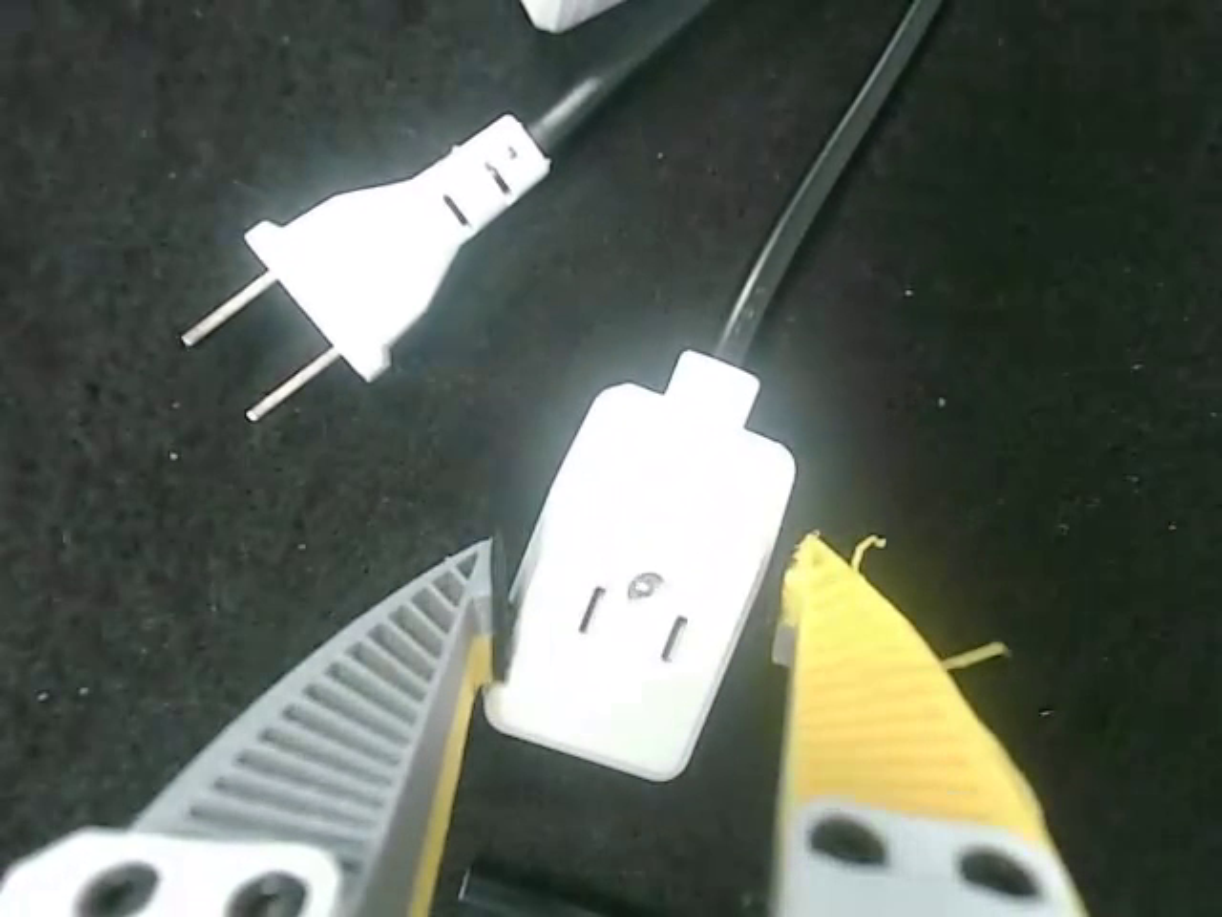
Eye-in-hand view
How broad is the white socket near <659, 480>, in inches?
1.3 inches.
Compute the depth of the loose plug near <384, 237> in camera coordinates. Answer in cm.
11.8 centimetres.
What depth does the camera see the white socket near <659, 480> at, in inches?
4.7 inches.
